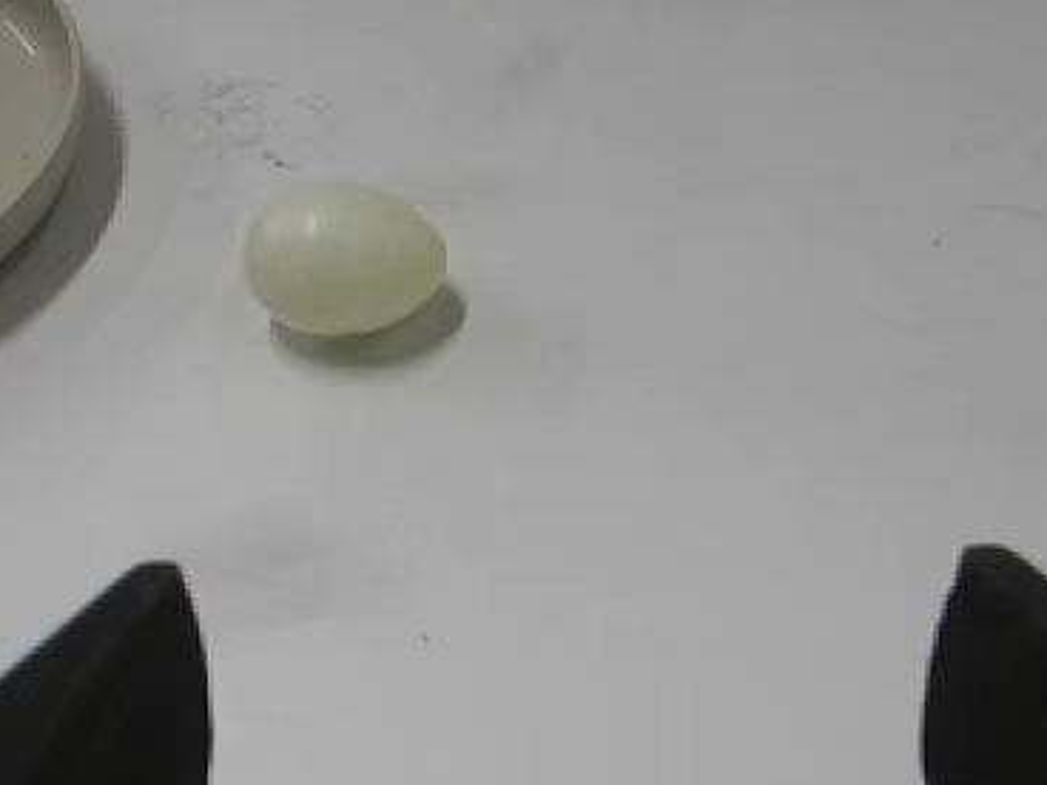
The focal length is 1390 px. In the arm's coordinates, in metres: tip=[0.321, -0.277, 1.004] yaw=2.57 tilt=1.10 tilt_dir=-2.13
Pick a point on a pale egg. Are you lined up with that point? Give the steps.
Pale egg: at (348, 257)
Spot straight below the gripper: below the picture
Gap right in the picture: about -0.061 m
Gap up in the picture: about 0.204 m
Picture right, in the arm's axes = (cos(yaw), sin(yaw)) = (cos(2.57), sin(2.57)) = (-0.841, 0.541)
Picture up, in the arm's axes = (-sin(yaw), cos(yaw)) = (-0.541, -0.841)
Move = gap right * picture right + gap up * picture up = -0.061 * (-0.841, 0.541) + 0.204 * (-0.541, -0.841) = (-0.059, -0.205) m
Goal = tip + move = (0.321, -0.277) + (-0.059, -0.205) = (0.262, -0.482) m
Distance to move = sqrt((-0.059)^2 + (-0.205)^2) = 0.213 m
Lined up (within 0.02 m)? 0.213 >= 0.02, so no
